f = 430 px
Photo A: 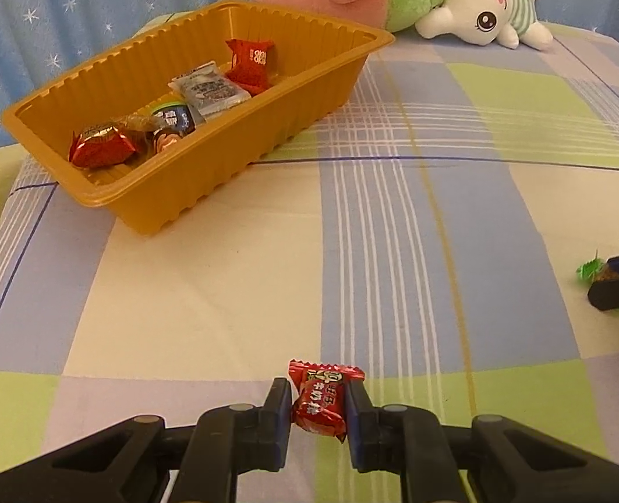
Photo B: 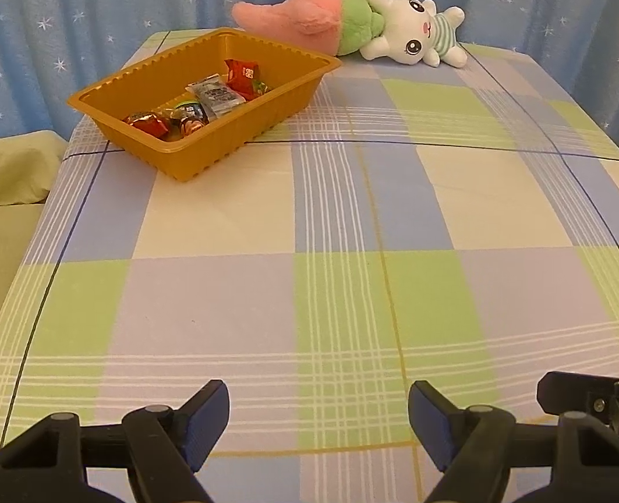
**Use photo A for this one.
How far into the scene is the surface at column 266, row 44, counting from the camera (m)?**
0.383

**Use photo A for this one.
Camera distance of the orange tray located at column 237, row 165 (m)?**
0.294

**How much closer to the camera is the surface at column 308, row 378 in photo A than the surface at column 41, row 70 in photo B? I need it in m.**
0.650

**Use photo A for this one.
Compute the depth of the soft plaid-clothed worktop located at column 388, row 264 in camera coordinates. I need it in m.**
0.253

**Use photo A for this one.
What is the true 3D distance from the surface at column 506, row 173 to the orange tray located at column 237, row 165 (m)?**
0.199

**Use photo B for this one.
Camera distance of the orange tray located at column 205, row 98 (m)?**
0.487

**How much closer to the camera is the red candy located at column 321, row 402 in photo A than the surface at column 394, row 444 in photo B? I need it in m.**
0.115

